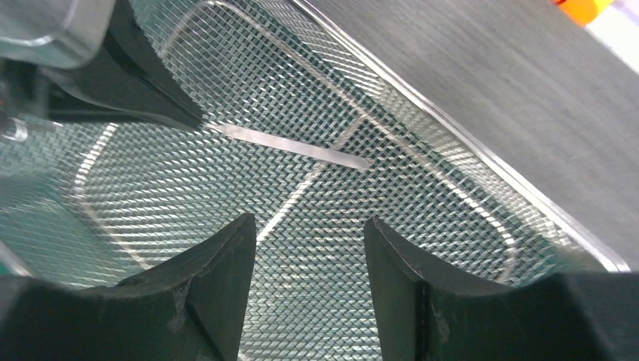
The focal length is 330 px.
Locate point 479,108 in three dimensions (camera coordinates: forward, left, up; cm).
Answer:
(22.3, -11.3, 5.2)

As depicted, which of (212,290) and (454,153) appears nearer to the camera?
(212,290)

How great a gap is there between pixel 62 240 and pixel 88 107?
183 mm

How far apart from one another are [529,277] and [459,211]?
65 millimetres

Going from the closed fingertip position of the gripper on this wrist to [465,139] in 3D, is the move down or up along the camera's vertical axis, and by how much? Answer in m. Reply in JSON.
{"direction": "up", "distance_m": 0.041}

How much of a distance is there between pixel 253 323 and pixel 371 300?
3.78 inches

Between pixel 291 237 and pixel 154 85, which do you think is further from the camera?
pixel 291 237

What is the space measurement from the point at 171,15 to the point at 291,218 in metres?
0.186

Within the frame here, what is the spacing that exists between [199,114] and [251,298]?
146 mm

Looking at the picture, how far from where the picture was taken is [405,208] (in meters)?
0.235

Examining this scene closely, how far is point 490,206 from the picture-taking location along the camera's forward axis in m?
0.226

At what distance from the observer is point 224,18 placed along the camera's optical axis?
0.249m

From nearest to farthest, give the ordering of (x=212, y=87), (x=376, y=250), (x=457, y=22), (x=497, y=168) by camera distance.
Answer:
(x=376, y=250), (x=497, y=168), (x=457, y=22), (x=212, y=87)

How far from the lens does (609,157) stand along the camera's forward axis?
212mm

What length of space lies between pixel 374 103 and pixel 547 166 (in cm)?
12.4

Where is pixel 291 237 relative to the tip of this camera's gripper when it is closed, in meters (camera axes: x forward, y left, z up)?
(0.101, 0.015, -0.022)

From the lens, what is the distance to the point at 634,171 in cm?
21.0

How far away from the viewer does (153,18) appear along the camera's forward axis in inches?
10.09

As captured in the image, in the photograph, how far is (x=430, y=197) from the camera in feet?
0.760

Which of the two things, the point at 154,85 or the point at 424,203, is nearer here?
the point at 154,85

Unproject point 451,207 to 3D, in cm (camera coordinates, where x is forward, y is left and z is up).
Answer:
(22.9, -9.6, -1.6)

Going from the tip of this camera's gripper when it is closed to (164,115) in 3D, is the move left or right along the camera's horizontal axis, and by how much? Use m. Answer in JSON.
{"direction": "left", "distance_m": 0.078}

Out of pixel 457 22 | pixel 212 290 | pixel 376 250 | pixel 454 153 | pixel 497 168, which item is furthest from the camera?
pixel 457 22

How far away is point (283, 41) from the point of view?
24.2 centimetres

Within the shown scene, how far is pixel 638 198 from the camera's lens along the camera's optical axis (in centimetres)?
21.1

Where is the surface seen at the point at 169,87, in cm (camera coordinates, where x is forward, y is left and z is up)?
(17.4, 7.8, 5.2)

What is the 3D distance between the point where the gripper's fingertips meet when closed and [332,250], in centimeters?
10.3
